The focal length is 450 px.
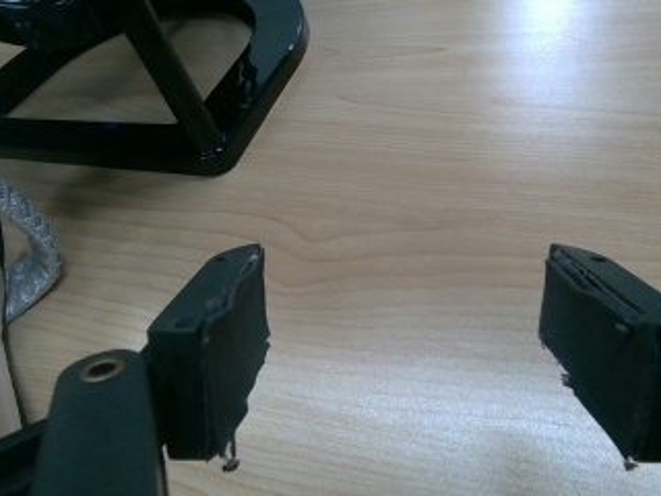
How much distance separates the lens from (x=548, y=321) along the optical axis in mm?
93

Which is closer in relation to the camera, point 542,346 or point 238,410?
point 238,410

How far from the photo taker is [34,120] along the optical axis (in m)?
0.33

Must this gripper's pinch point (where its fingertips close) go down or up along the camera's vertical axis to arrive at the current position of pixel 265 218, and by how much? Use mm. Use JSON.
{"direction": "up", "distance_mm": 22}

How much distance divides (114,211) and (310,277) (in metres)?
0.13

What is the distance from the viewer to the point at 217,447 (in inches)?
2.93

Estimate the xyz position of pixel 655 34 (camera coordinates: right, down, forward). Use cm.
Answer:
(18.8, -12.4, 24.3)

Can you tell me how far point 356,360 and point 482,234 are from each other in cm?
7.8

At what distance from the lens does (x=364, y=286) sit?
0.19m

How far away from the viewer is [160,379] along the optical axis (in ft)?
0.23

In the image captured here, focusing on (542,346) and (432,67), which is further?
(432,67)

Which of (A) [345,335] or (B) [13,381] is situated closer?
(A) [345,335]

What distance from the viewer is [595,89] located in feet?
0.75

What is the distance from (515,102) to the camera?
23.9cm

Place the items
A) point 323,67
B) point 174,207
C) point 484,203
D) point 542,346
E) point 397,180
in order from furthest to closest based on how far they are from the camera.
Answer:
1. point 323,67
2. point 174,207
3. point 397,180
4. point 484,203
5. point 542,346

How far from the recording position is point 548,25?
0.890ft

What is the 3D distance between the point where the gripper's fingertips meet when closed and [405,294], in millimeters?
78

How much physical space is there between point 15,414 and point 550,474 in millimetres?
198

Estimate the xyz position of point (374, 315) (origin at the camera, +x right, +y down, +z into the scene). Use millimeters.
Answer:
(19, 28, 185)

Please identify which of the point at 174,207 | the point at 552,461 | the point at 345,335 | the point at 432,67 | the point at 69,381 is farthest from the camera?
the point at 432,67

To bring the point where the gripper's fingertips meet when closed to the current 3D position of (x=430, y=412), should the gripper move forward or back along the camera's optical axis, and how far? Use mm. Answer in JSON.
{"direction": "forward", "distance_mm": 46}

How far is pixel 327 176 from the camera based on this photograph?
239 mm

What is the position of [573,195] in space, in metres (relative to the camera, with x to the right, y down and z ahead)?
(0.110, -0.024, 0.195)

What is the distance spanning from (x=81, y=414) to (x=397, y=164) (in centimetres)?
19.6

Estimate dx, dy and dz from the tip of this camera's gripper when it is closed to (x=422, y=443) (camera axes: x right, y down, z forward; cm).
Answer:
(1.4, 6.1, 4.1)

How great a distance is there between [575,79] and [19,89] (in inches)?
16.31

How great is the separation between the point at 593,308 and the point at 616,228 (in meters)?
0.13
